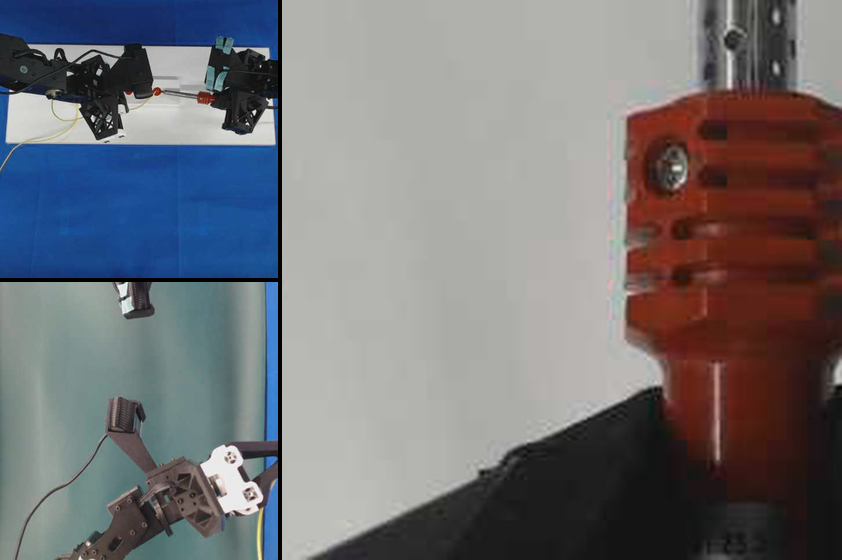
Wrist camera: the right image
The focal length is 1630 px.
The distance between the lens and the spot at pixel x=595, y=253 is 22 centimeters.
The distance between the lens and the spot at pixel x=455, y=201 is 22 centimeters.
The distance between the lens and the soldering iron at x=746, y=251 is 15 centimeters.
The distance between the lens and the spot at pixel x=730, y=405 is 15 centimeters.
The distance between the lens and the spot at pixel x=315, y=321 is 22 centimeters.
